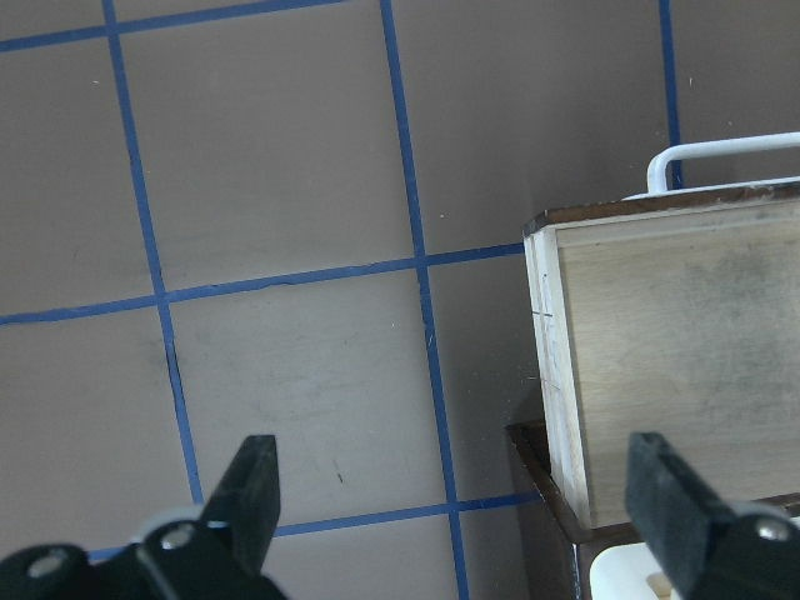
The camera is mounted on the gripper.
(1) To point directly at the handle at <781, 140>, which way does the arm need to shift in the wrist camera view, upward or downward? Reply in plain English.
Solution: Up, in its own frame.
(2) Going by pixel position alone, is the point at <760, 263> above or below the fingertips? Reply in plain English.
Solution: The point at <760, 263> appears above the fingertips in the frame.
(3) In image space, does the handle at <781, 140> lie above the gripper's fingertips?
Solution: Yes.
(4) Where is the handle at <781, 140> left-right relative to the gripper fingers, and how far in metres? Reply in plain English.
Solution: About 0.228 m right, I think.
